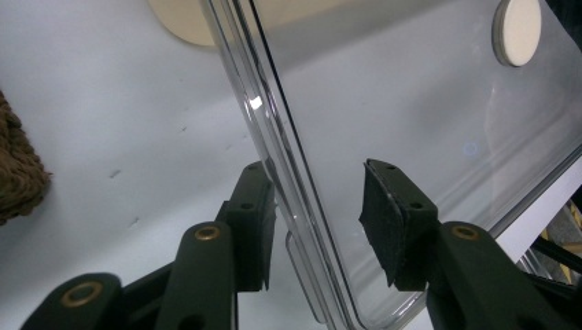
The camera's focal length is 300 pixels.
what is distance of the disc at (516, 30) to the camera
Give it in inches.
Roughly 10.0 in.
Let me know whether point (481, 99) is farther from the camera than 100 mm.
Yes.
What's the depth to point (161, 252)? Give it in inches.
Roughly 5.1 in.
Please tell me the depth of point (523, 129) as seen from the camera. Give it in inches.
Roughly 9.5 in.
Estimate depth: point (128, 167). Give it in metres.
Roughly 0.131 m.
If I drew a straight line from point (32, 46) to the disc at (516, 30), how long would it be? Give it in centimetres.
Roughly 33.9 cm.
